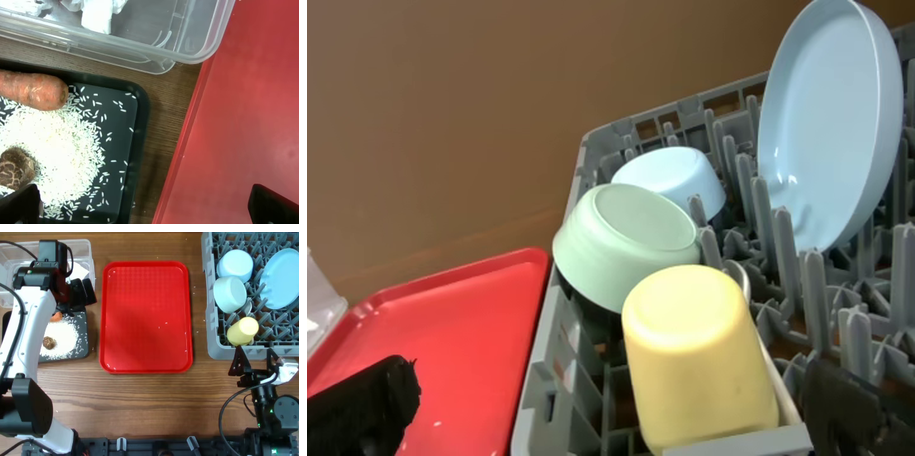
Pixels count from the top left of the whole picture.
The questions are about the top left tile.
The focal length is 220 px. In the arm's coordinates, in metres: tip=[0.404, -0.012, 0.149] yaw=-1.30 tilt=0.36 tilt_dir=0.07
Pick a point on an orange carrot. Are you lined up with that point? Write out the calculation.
Orange carrot: pixel (0, 84)
Going straight down, the gripper lands at: (135, 135)
Gap right in the picture ≈ -0.131 m
Gap up in the picture ≈ 0.056 m
Picture right, in the arm's axes = (cos(yaw), sin(yaw)) = (cos(-1.30), sin(-1.30)) = (0.267, -0.964)
Picture up, in the arm's axes = (-sin(yaw), cos(yaw)) = (0.964, 0.267)
Move = gap right × picture right + gap up × picture up = -0.131 × (0.267, -0.964) + 0.056 × (0.964, 0.267) = (0.019, 0.141) m
Target = tip + move = (0.404, -0.012) + (0.019, 0.141) = (0.423, 0.129) m
Length of the move = √(0.019² + 0.141²) = 0.142 m
Lined up (within 0.02 m)? 0.142 ≥ 0.02, so no
